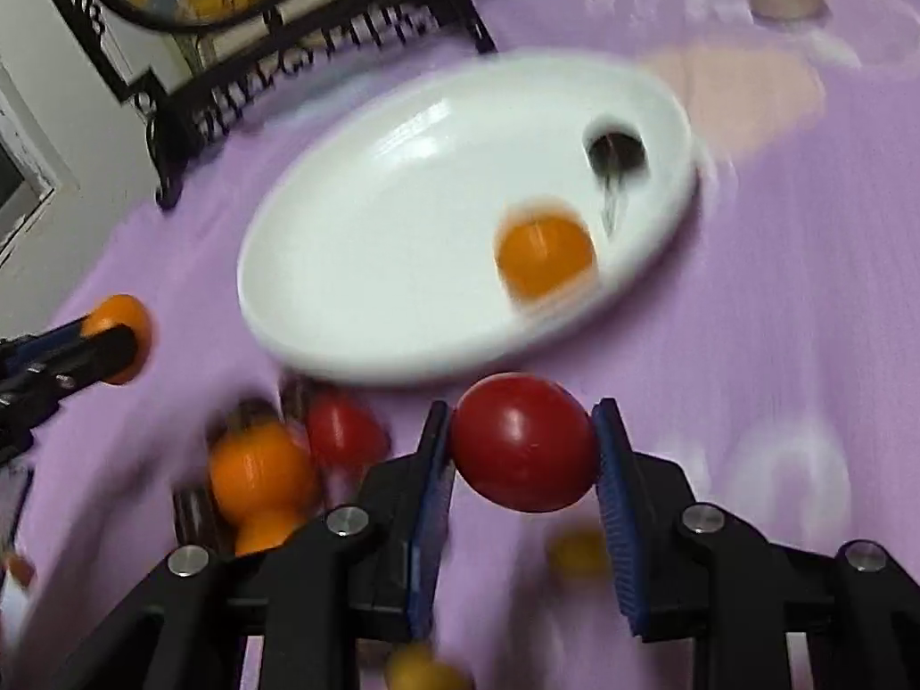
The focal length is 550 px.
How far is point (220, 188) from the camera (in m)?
0.452
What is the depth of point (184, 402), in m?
0.269
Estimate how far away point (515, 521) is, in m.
0.178
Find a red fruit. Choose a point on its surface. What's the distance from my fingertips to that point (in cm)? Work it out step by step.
Where the fingertips would meet: at (532, 429), depth ≈ 12.9 cm
Red fruit: at (524, 443), depth ≈ 10.4 cm
Ahead = object depth - fingertip depth = 10.4 - 12.9 = -2.5 cm
Right of the fingertips ≈ -0.2 cm
Down from the fingertips ≈ -0.4 cm
Total distance = √(ahead² + right² + down²) = √((-2.5)² + (-0.2)² + (-0.4)²) = 2.5 cm
